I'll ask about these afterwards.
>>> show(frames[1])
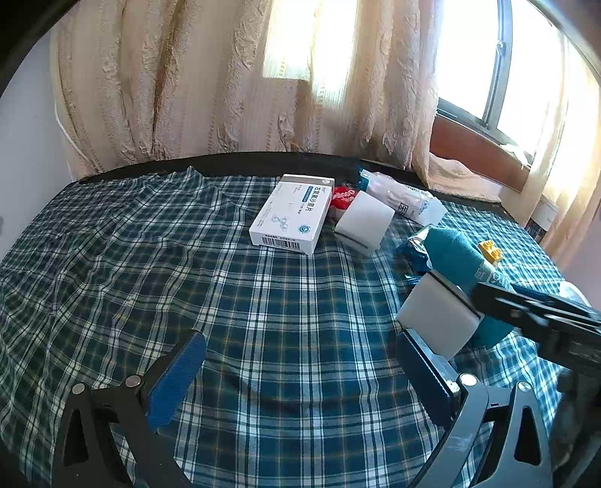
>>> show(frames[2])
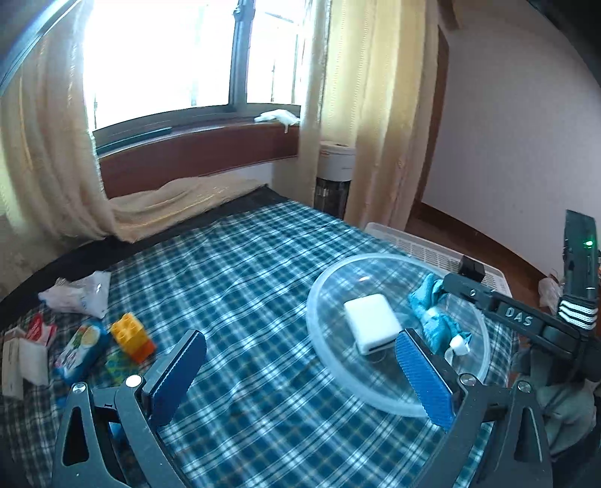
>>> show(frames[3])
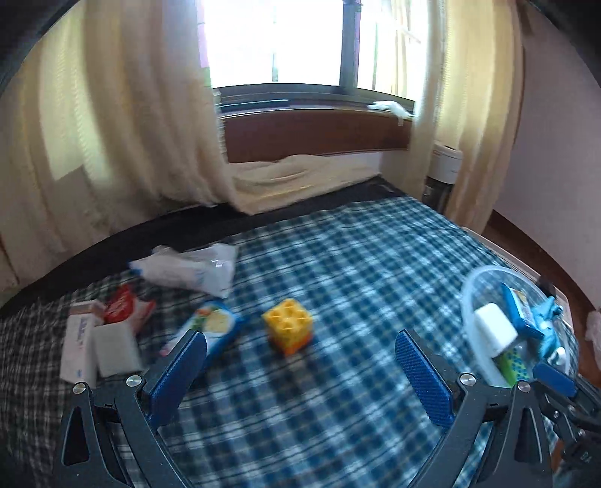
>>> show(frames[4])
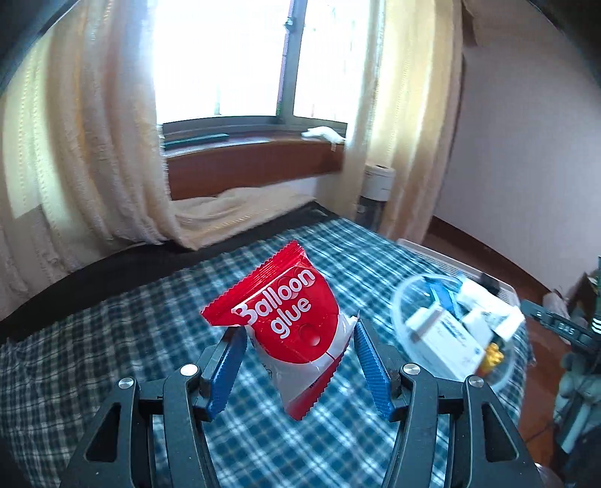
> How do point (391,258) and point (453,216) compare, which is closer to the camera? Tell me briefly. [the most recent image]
Point (391,258) is in front.
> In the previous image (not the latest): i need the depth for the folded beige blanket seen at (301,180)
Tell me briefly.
About 42.5 centimetres.
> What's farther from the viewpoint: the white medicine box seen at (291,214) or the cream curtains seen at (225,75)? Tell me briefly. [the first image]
the cream curtains
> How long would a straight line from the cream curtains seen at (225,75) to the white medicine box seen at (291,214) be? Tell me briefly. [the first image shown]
About 28.8 centimetres.
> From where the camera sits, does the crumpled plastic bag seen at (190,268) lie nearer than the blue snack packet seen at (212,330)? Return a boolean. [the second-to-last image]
false
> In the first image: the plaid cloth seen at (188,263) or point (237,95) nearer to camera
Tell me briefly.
The plaid cloth seen at (188,263), by the look of it.
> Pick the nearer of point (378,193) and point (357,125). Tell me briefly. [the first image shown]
It's point (378,193).
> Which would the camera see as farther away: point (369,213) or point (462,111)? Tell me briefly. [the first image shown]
Probably point (462,111).
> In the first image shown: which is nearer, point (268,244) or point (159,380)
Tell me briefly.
Going with point (159,380).
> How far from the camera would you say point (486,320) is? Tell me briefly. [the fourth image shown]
About 24.2 centimetres from the camera.
